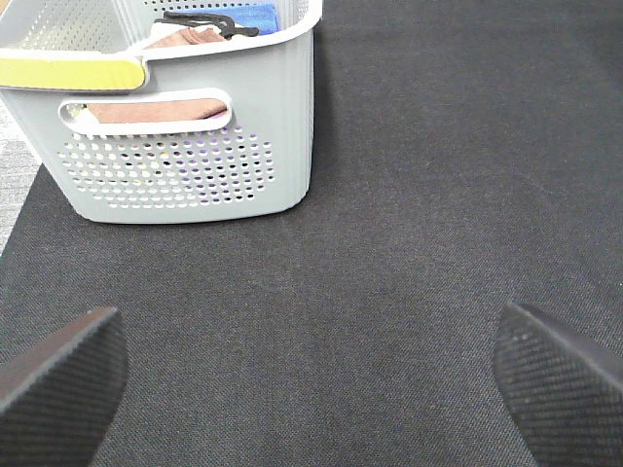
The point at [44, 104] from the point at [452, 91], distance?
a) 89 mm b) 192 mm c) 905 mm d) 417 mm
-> d) 417 mm
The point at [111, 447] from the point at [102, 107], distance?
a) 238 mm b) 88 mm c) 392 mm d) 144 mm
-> a) 238 mm
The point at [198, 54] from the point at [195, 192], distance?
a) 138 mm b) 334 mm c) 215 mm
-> a) 138 mm
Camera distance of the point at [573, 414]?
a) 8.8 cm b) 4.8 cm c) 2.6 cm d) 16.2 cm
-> a) 8.8 cm
